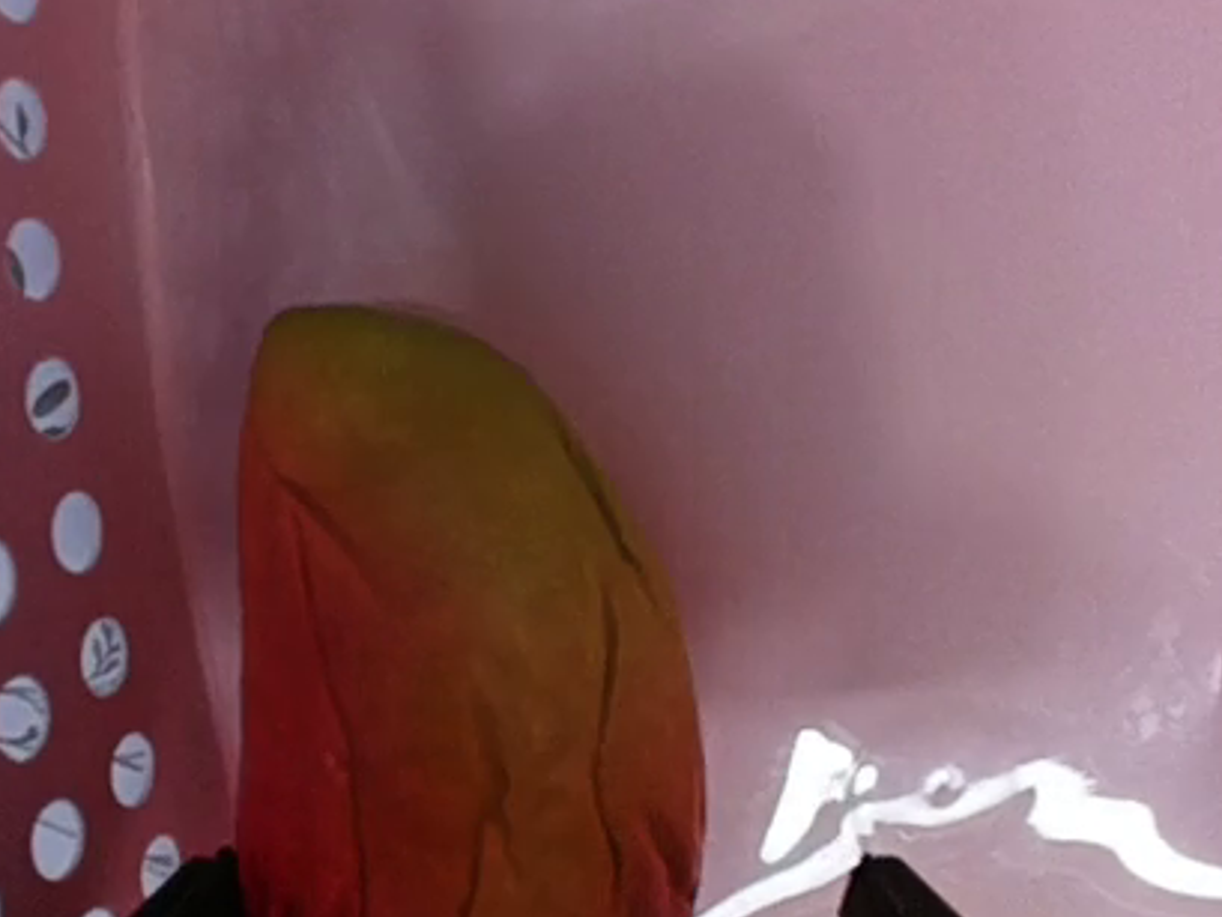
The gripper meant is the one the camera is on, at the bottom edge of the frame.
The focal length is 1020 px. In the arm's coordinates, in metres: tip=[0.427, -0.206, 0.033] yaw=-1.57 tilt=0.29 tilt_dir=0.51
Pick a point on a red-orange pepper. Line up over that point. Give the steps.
Red-orange pepper: pixel (464, 739)
Going straight down, the gripper lands at: (544, 910)
Offset right in the picture ~ -0.006 m
Offset up in the picture ~ 0.025 m
Picture right, in the arm's axes = (cos(yaw), sin(yaw)) = (cos(-1.57), sin(-1.57)) = (0.001, -1.000)
Picture up, in the arm's axes = (-sin(yaw), cos(yaw)) = (1.000, 0.001)
Move = offset right * picture right + offset up * picture up = -0.006 * (0.001, -1.000) + 0.025 * (1.000, 0.001) = (0.025, 0.006) m
Target = tip + move = (0.427, -0.206) + (0.025, 0.006) = (0.452, -0.200) m
Distance to move = sqrt(0.025**2 + 0.006**2) = 0.026 m
Lined up to begin with (within 0.02 m)? 0.026 >= 0.02, so no
